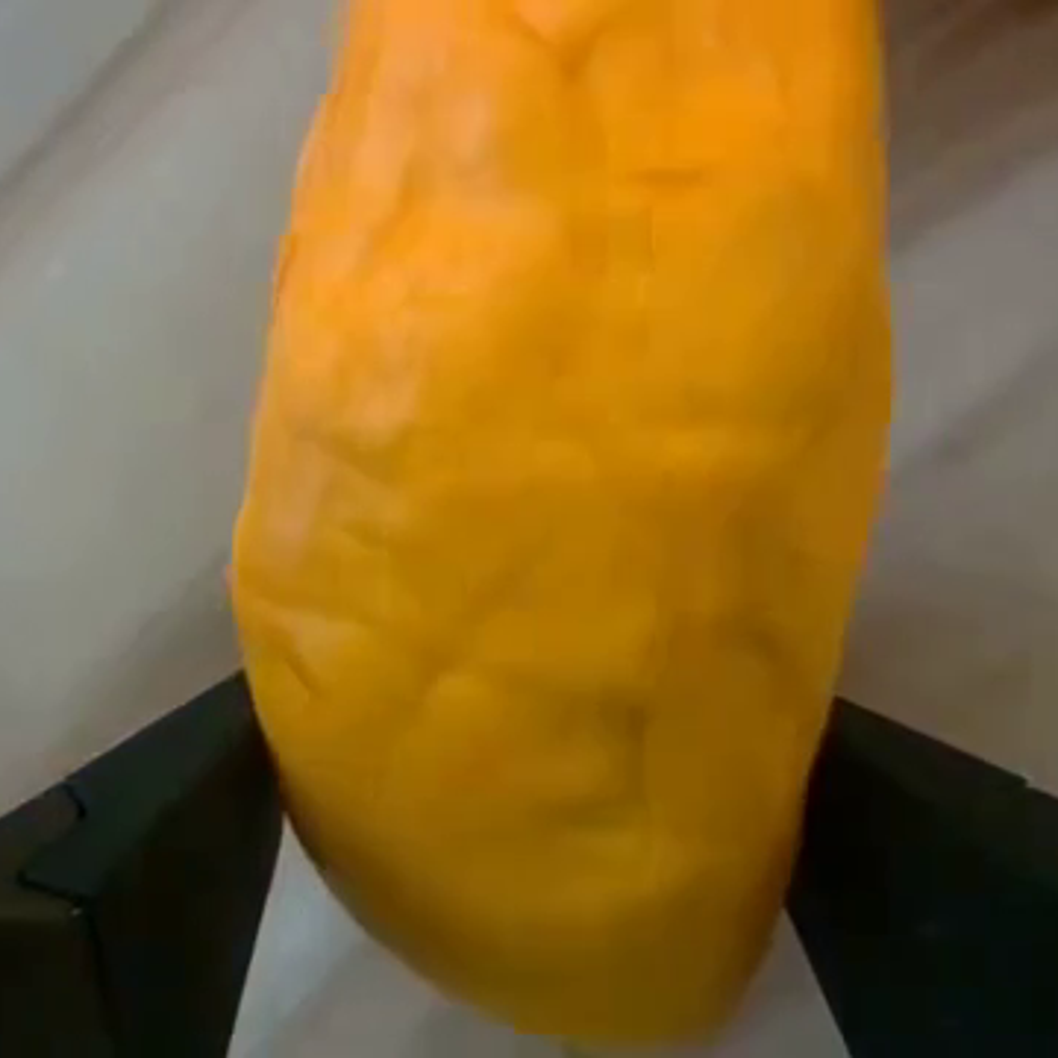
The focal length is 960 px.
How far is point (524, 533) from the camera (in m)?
0.068
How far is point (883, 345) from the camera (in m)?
0.070
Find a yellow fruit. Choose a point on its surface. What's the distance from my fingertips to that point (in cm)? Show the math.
Where the fingertips would meet: pixel (517, 704), depth: about 11.0 cm
Yellow fruit: pixel (574, 409), depth: about 6.6 cm
Ahead = object depth - fingertip depth = 6.6 - 11.0 = -4.4 cm
Right of the fingertips: about 0.0 cm
Down from the fingertips: about -2.8 cm
Total distance = sqrt(ahead^2 + right^2 + down^2) = sqrt((-4.4)^2 + 0.0^2 + (-2.8)^2) = 5.2 cm
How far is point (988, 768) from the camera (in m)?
0.078
